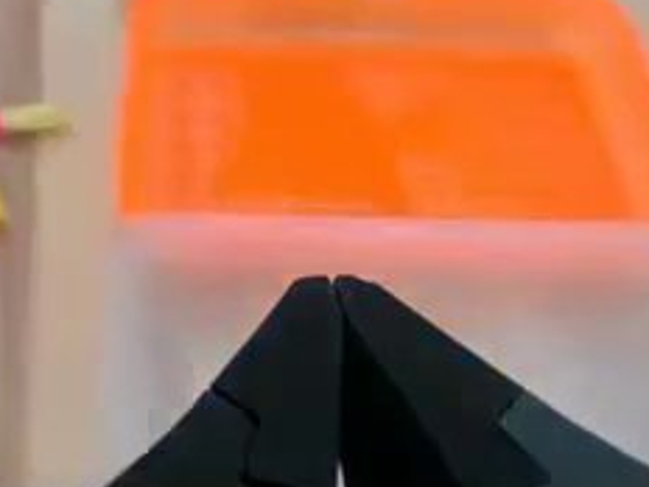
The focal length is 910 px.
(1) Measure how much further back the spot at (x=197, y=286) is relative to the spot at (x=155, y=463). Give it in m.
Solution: 0.257
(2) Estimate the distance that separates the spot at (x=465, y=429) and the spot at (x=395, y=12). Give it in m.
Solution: 0.342
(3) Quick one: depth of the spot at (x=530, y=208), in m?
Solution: 0.358
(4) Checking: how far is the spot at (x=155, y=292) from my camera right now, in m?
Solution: 0.319
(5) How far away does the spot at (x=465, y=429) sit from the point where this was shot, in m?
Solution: 0.070
